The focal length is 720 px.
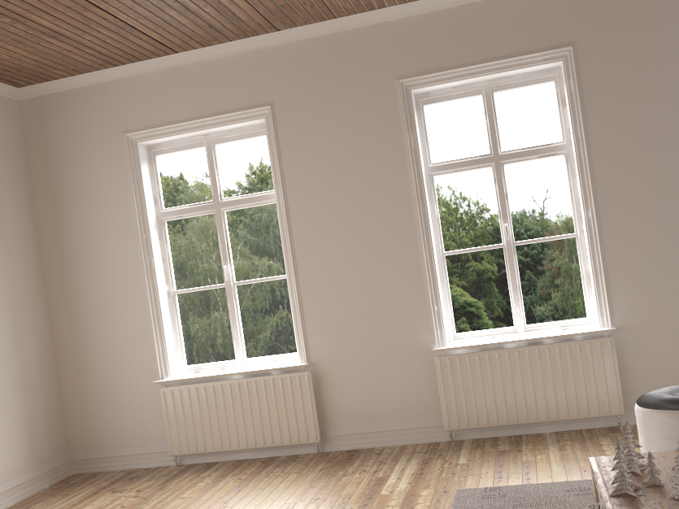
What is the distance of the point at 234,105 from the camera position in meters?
5.46

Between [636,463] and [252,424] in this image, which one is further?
[252,424]

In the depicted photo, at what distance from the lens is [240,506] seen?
168 inches

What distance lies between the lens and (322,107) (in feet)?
17.4

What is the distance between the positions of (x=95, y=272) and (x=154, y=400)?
1.11 m

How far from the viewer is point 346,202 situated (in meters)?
5.26

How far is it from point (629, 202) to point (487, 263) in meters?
1.06

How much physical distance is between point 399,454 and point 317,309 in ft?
3.95

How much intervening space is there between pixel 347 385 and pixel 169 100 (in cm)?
255

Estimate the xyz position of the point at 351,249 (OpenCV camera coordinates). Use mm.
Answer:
(90, -38, 5253)

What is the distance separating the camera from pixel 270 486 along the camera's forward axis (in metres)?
4.60

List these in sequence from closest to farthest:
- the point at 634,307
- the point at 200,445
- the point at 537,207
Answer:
the point at 634,307 → the point at 537,207 → the point at 200,445

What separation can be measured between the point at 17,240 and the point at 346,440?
2946mm

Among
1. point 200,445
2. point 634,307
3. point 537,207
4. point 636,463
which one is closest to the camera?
point 636,463

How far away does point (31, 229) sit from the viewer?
5819mm

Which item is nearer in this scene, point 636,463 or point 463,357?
point 636,463

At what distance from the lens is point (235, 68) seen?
5.46 metres

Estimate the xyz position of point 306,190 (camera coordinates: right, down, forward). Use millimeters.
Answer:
(-243, -468, 5333)

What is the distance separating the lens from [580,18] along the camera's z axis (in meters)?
4.86

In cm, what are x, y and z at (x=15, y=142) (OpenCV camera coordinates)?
(-254, -88, 581)

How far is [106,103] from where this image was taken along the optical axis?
572 cm

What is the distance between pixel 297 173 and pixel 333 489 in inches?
89.5

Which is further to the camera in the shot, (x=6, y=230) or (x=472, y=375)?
(x=6, y=230)
